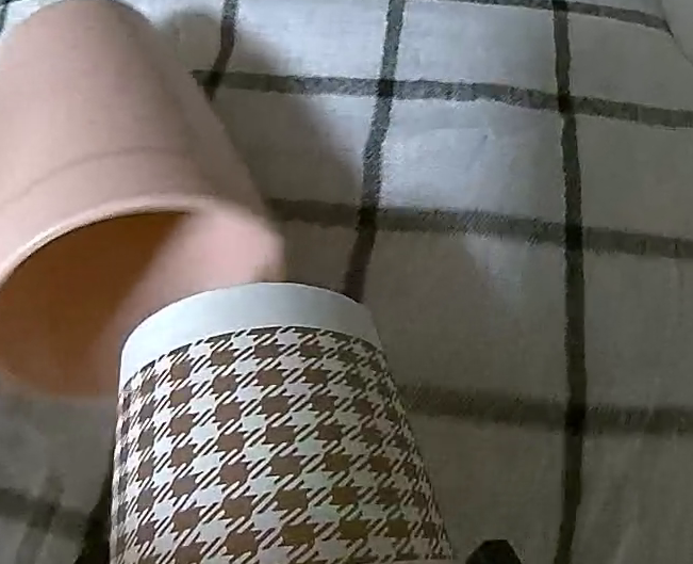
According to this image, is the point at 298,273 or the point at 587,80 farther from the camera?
the point at 587,80

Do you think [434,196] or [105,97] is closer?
[105,97]

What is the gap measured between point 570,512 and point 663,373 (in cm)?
4.6

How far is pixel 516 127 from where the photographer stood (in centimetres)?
20.0

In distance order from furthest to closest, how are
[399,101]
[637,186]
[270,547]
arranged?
[399,101], [637,186], [270,547]

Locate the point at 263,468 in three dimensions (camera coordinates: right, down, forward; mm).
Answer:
(-11, 25, 87)

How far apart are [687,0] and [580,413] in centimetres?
15.9

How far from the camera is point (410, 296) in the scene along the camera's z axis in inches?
6.95

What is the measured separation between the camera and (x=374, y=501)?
0.288 ft

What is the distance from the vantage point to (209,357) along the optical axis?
9.9 cm

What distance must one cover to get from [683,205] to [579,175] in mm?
34

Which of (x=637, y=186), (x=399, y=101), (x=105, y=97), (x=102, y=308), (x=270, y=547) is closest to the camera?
(x=270, y=547)

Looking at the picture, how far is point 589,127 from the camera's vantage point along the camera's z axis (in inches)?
7.81

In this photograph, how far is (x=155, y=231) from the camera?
0.17 m

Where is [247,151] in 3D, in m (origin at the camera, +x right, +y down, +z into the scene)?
(-0.031, -0.042, 0.205)

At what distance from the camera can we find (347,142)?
0.20 m

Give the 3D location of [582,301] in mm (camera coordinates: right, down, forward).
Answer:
(64, 4, 172)

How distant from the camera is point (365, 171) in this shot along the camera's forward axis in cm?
19.7

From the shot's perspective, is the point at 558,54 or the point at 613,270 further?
the point at 558,54

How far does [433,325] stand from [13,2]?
250mm

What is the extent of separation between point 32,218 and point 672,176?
17.9 centimetres

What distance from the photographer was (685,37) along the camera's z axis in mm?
214

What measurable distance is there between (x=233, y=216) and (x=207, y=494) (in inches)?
2.41
